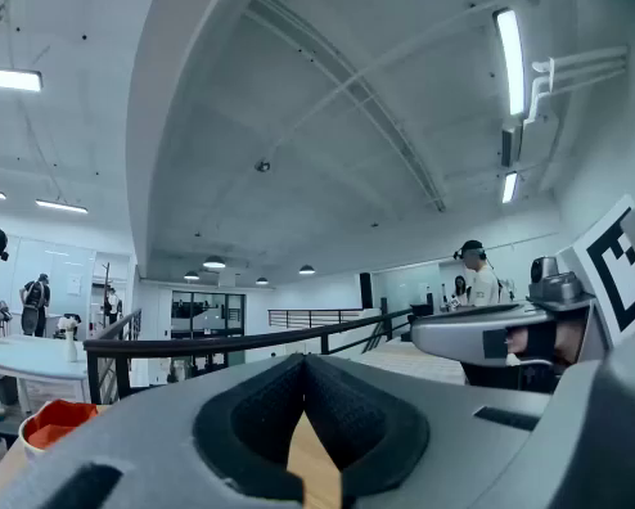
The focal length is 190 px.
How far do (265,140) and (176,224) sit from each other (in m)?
3.31

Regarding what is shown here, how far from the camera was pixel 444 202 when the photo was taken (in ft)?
14.77

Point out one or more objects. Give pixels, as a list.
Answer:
- ceiling strip lights [1, 80]
- table [314, 472]

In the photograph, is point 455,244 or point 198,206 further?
point 455,244

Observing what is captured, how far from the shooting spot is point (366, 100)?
6.275ft

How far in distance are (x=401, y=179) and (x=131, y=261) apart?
627.6 cm

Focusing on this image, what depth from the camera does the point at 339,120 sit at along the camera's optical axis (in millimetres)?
2332

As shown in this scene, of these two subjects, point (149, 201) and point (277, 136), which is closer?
point (149, 201)

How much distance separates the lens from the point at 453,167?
10.743 feet

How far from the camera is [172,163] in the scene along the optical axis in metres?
2.54

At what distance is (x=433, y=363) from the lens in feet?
3.77

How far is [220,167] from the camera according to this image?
287.3 centimetres

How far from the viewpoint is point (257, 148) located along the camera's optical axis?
2.65 m

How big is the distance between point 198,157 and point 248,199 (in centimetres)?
135.3

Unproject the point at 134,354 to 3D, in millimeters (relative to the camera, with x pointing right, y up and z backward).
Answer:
(-842, -466, -617)

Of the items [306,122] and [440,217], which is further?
[440,217]

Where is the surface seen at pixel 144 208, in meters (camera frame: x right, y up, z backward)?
(-1.769, 0.486, -1.544)

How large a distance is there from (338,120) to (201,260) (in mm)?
5805
